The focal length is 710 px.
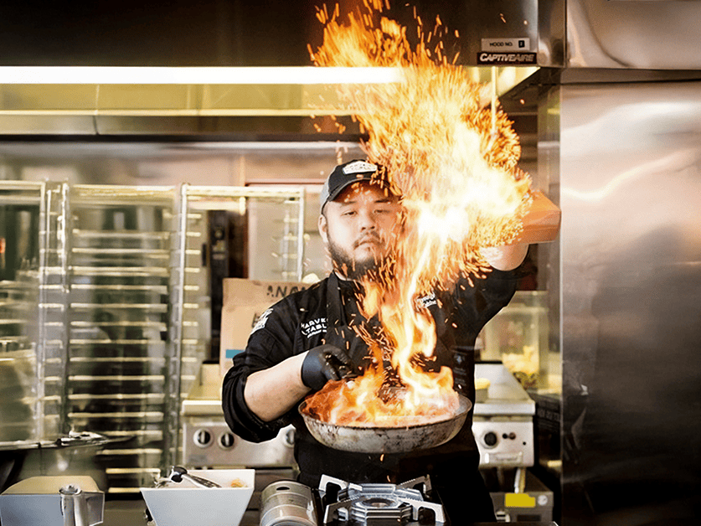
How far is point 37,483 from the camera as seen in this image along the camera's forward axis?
2.17 m

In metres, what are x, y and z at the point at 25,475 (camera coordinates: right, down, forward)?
(-1.59, 1.04, 3.55)

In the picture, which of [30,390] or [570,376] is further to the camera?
[30,390]

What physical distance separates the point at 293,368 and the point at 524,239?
916 millimetres

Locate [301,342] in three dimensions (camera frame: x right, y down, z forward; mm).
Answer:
(-176, 284, 2546)

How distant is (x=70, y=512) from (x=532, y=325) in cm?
184

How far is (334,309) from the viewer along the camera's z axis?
8.43 feet

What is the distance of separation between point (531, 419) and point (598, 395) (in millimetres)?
310

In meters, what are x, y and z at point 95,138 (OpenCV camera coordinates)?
(-1.32, -0.65, 3.74)

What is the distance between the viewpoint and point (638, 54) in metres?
2.49

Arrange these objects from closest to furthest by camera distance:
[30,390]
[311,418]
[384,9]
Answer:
[311,418] < [384,9] < [30,390]

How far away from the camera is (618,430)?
256cm

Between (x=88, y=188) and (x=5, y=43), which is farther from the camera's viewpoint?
(x=88, y=188)

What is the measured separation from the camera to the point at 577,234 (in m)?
2.56

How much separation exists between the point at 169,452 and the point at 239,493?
187 cm

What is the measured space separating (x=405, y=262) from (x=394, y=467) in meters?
0.74

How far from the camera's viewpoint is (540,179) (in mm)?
2653

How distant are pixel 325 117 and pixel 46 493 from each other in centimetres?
194

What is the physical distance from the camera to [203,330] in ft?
12.4

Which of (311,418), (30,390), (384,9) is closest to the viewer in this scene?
(311,418)

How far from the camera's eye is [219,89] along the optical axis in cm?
332

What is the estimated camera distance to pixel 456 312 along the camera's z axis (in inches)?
101

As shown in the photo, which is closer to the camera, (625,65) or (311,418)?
(311,418)
